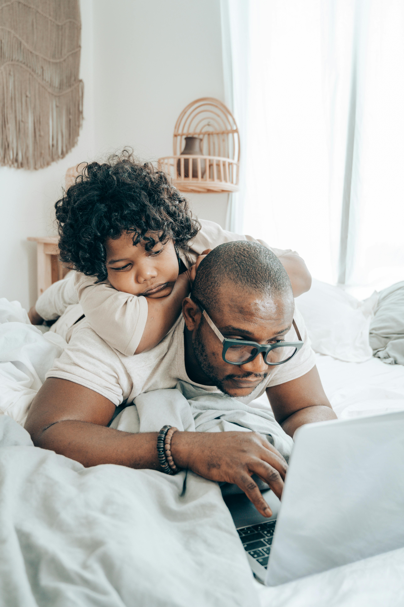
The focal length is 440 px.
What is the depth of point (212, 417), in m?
0.956
